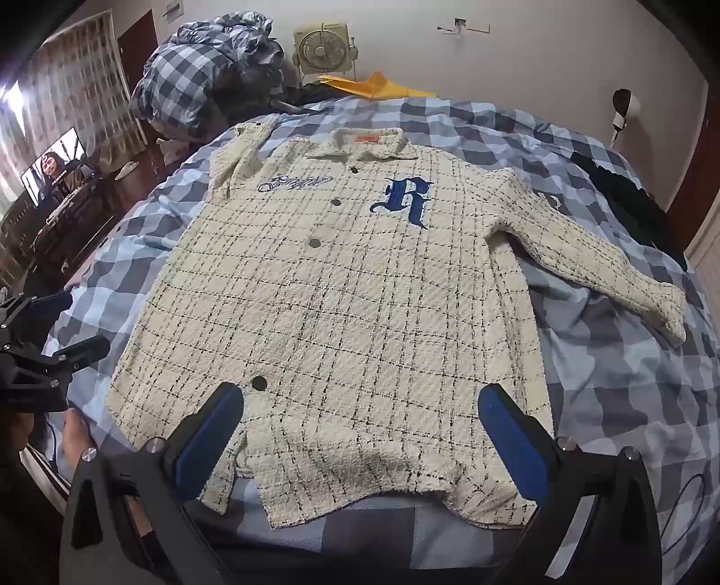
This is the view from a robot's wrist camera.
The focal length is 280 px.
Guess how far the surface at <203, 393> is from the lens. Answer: 261 mm
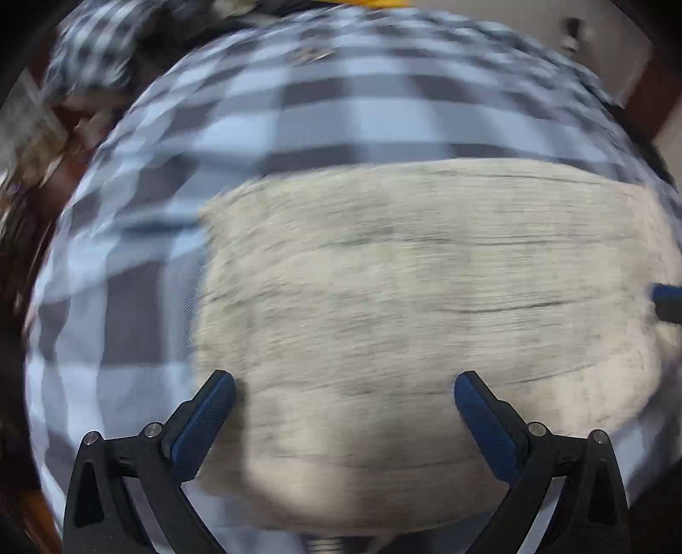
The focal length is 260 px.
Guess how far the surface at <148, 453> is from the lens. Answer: 51 mm
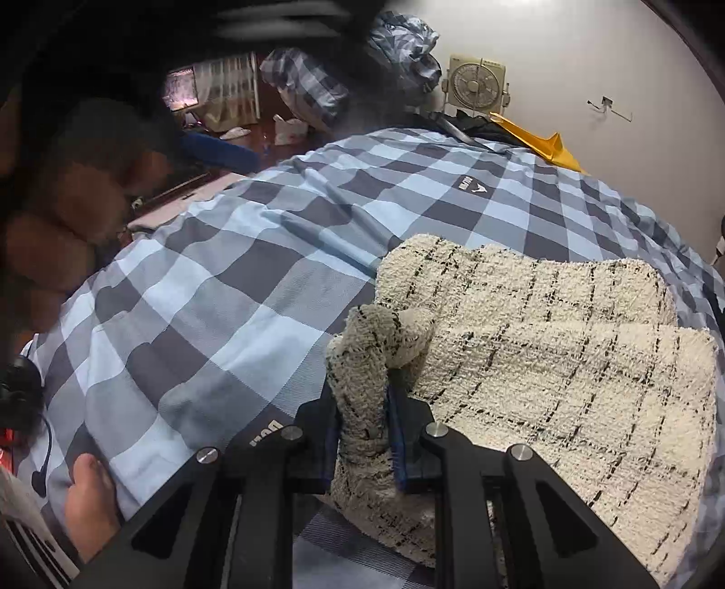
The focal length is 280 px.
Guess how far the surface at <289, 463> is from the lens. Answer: 70 mm
